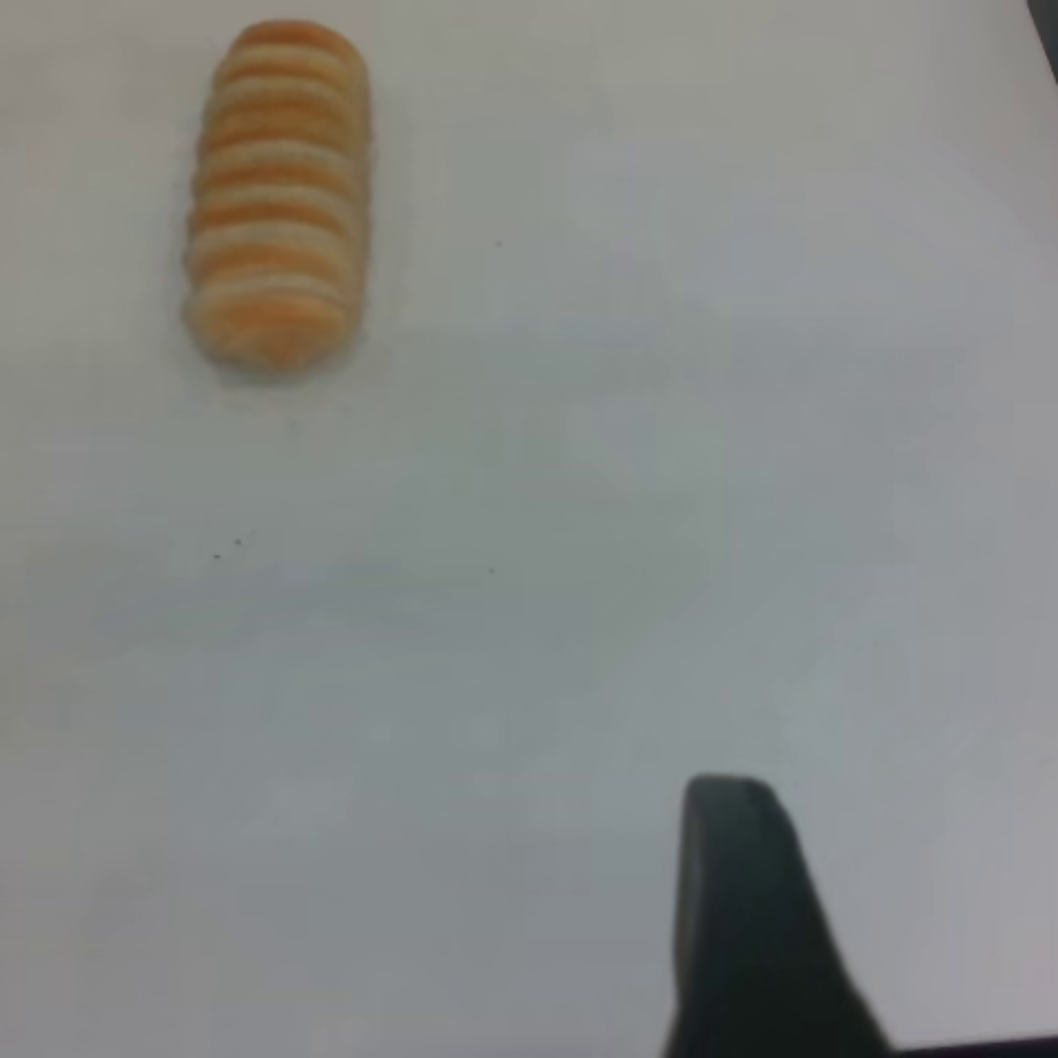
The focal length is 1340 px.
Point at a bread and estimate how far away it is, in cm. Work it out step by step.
Position in the image: (276, 252)
Edges: (195, 189), (366, 201)
Size in pixels = √((366 − 195)² + (201 − 189)²) = 171 px
True size ≈ 6.2 cm
Depth = focal length × true size / size in pixels = 1340 × 6.2 / 171 = 48.6 cm
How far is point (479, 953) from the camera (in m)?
0.409
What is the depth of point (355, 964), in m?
0.408
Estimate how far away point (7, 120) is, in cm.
55.1
